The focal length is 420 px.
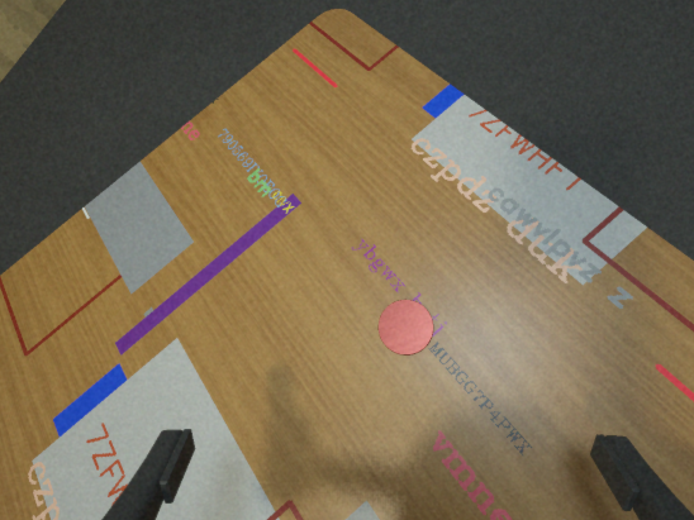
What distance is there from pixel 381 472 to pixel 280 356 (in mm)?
61

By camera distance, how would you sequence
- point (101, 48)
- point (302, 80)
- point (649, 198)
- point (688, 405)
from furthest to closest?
point (101, 48)
point (302, 80)
point (649, 198)
point (688, 405)

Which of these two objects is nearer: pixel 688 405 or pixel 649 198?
pixel 688 405

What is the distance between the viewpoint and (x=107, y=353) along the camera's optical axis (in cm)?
20.2

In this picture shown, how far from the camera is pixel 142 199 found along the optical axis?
22.8 centimetres

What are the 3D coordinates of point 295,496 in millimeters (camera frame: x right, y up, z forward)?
(-20, -90, 162)

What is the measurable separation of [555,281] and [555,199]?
3.6 centimetres

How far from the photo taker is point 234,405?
0.18m

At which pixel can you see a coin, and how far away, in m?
(405,327), 0.169 m

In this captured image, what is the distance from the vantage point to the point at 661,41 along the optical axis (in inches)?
7.22

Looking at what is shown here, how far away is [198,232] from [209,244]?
0.035 ft

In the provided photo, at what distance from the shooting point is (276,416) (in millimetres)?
173

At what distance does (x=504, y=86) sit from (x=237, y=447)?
0.659 feet

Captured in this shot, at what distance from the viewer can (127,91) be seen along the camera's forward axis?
0.26 m

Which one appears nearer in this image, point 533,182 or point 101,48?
point 533,182

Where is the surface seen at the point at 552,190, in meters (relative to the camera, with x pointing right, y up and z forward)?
(0.087, 0.030, 0.174)

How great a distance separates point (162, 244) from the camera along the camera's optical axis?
8.46 inches

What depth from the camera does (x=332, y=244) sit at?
0.19 metres
